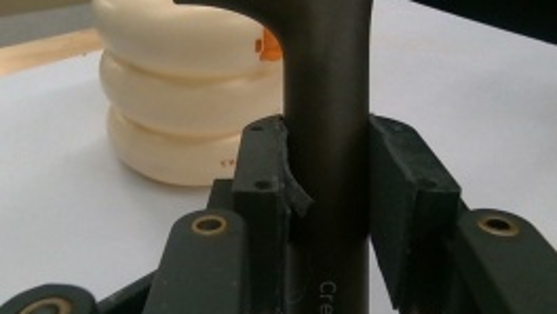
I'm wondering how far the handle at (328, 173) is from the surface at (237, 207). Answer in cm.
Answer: 2 centimetres.
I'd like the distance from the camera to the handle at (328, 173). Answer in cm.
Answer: 9 centimetres.
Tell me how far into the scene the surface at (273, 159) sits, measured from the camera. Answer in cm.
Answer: 8 centimetres.
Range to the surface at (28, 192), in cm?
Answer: 24 centimetres.
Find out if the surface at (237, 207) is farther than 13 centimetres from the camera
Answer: No.
